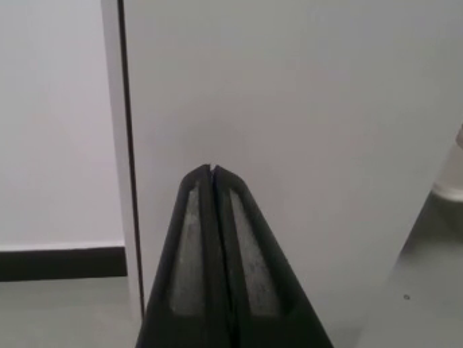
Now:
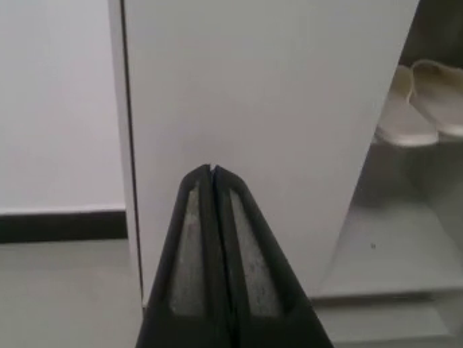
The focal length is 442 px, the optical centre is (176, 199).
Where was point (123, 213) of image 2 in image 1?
[122, 249]
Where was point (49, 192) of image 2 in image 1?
[42, 228]
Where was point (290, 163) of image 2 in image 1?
[324, 229]
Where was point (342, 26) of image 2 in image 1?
[401, 72]
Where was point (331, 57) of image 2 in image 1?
[384, 109]
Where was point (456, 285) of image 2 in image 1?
out of view
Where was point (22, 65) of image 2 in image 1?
[10, 94]
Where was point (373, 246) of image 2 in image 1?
[406, 297]
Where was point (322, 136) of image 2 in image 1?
[365, 199]
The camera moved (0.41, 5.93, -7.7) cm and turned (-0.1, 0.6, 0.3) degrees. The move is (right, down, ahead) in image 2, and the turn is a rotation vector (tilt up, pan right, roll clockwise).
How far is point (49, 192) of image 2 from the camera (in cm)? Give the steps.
Same point in image 1: (42, 228)
Lens distortion: small
With the camera's turn undone = (42, 228) rotated by (0.1, -0.6, -0.3) degrees = (37, 228)
Disparity in y = 228 - 192 = 36 px
Pixels from centre = 228 - 199 = 29 px
Depth = (focal length * move down - pixels from centre * move ahead) / disparity = (442 * 5.93 - 29 * (-7.7)) / 36 = (2621.06 - (-223.3)) / 36 = 2844.36 / 36 = 79.0 cm
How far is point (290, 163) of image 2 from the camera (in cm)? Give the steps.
Same point in image 1: (324, 229)
Lens distortion: small
With the camera's turn undone = (324, 229) rotated by (0.1, -0.6, -0.3) degrees = (319, 227)
Disparity in y = 227 - 163 = 64 px
Pixels from centre = 227 - 199 = 28 px
Depth = (focal length * move down - pixels from centre * move ahead) / disparity = (442 * 5.93 - 28 * (-7.7)) / 64 = (2621.06 - (-215.6)) / 64 = 2836.66 / 64 = 44.3 cm
